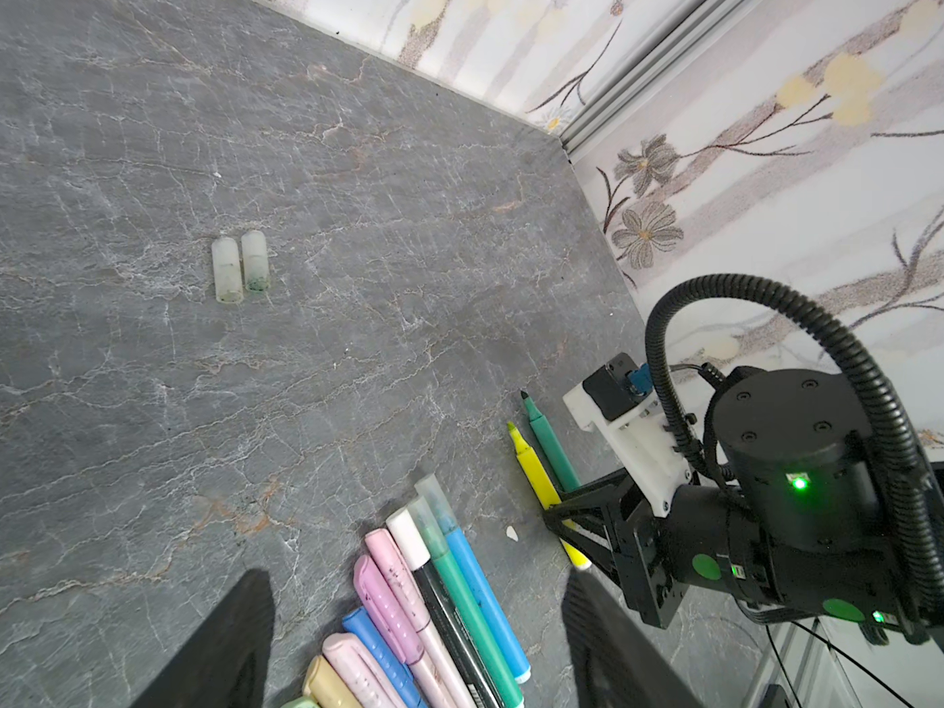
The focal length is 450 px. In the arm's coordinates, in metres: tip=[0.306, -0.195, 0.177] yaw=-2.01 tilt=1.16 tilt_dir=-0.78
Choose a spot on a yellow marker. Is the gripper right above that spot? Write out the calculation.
Yellow marker: pixel (526, 456)
Spot straight below the gripper: (194, 628)
Error right in the image ~ 0.228 m
Error up in the image ~ 0.116 m
Image right, in the arm's axes = (cos(yaw), sin(yaw)) = (cos(-2.01), sin(-2.01)) = (-0.425, -0.905)
Image up, in the arm's axes = (-sin(yaw), cos(yaw)) = (0.905, -0.425)
Move = error right * image right + error up * image up = 0.228 * (-0.425, -0.905) + 0.116 * (0.905, -0.425) = (0.008, -0.256) m
New position = tip + move = (0.306, -0.195) + (0.008, -0.256) = (0.314, -0.451) m
Length of the move = sqrt(0.008**2 + (-0.256)**2) = 0.256 m
Lined up (within 0.02 m)? 0.256 >= 0.02, so no
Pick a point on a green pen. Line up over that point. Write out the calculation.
Green pen: pixel (440, 557)
Spot straight below the gripper: (194, 628)
Error right in the image ~ 0.136 m
Error up in the image ~ 0.037 m
Image right, in the arm's axes = (cos(yaw), sin(yaw)) = (cos(-2.01), sin(-2.01)) = (-0.425, -0.905)
Image up, in the arm's axes = (-sin(yaw), cos(yaw)) = (0.905, -0.425)
Move = error right * image right + error up * image up = 0.136 * (-0.425, -0.905) + 0.037 * (0.905, -0.425) = (-0.024, -0.139) m
New position = tip + move = (0.306, -0.195) + (-0.024, -0.139) = (0.282, -0.334) m
Length of the move = sqrt((-0.024)**2 + (-0.139)**2) = 0.141 m
Lined up already (within 0.02 m)? 0.141 >= 0.02, so no
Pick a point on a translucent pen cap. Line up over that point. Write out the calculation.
Translucent pen cap: pixel (427, 486)
Spot straight below the gripper: (194, 628)
Error right in the image ~ 0.126 m
Error up in the image ~ 0.077 m
Image right, in the arm's axes = (cos(yaw), sin(yaw)) = (cos(-2.01), sin(-2.01)) = (-0.425, -0.905)
Image up, in the arm's axes = (-sin(yaw), cos(yaw)) = (0.905, -0.425)
Move = error right * image right + error up * image up = 0.126 * (-0.425, -0.905) + 0.077 * (0.905, -0.425) = (0.016, -0.147) m
New position = tip + move = (0.306, -0.195) + (0.016, -0.147) = (0.322, -0.342) m
Length of the move = sqrt(0.016**2 + (-0.147)**2) = 0.148 m
Lined up already (within 0.02 m)? 0.148 >= 0.02, so no
